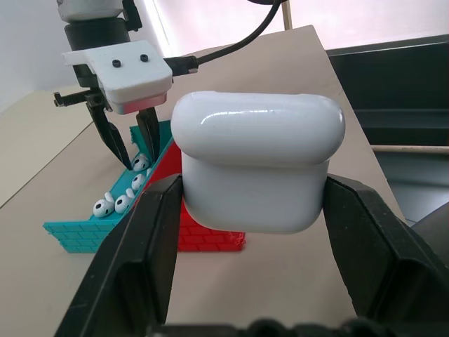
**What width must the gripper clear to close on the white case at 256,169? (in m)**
That'd be about 0.048 meters.

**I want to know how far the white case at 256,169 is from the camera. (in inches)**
About 3.5 inches from the camera.

